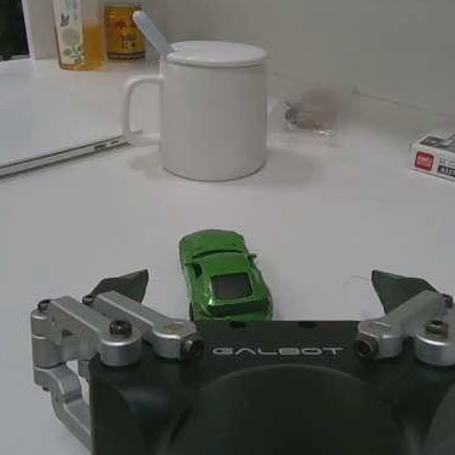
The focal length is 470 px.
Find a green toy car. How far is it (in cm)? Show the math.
Position in the image: (222, 272)
Edge pixels: (186, 284), (260, 270)
Size in the image = √((260 − 186)² + (284 − 270)²) = 75 px
Physical size ≈ 3.6 cm
Distance from the camera = focal length × physical size ÷ size in the image = 470 × 3.6 ÷ 75 = 22.6 cm
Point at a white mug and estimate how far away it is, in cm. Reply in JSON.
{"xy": [209, 111], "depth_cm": 35.3}
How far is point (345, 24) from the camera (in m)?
0.621
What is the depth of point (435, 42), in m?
0.543
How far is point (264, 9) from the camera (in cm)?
71.1
